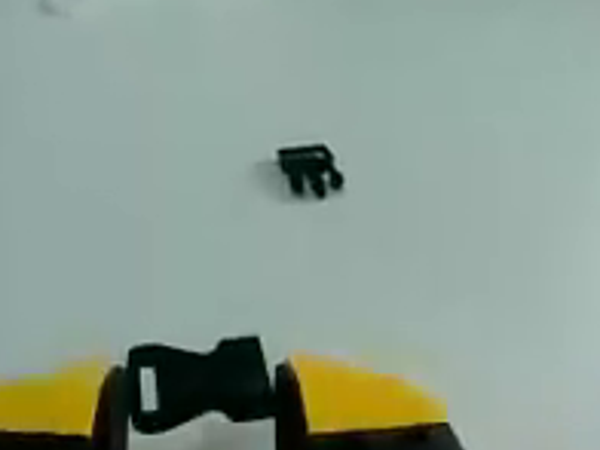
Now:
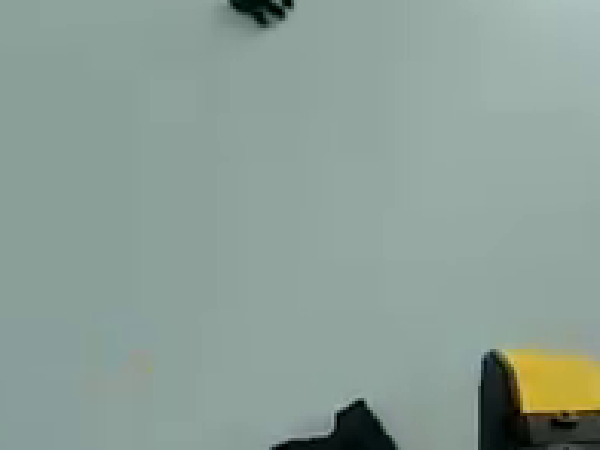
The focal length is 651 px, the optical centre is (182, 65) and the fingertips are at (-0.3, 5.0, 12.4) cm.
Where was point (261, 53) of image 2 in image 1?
[285, 220]
